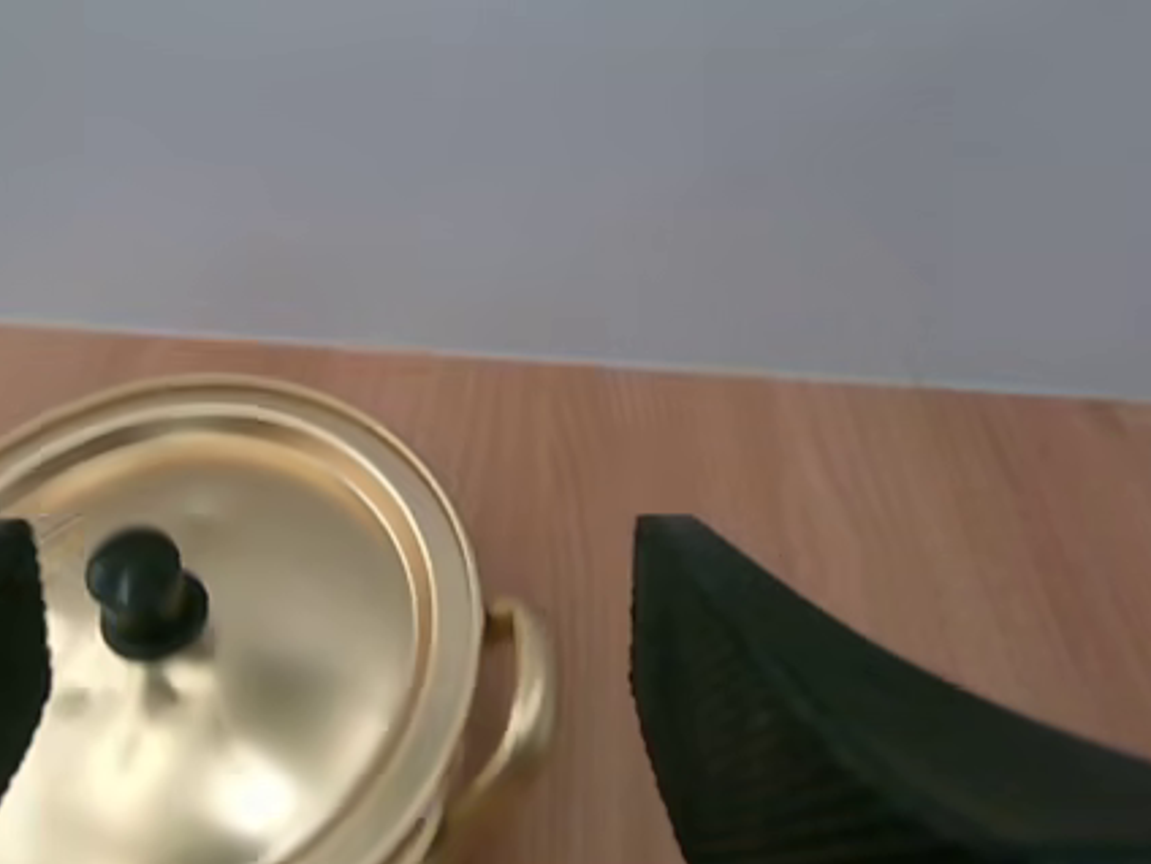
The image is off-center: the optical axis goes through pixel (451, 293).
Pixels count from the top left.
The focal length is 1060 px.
**Estimate the offset from the camera to the black knob in inches, expressed along x right, y down, z forward.**
[-2.8, 2.7, 9.7]

**Relative to the camera, where is the lid? Axes are x right, y down, z forward; units are inches.**
[-1.6, 3.9, 9.9]

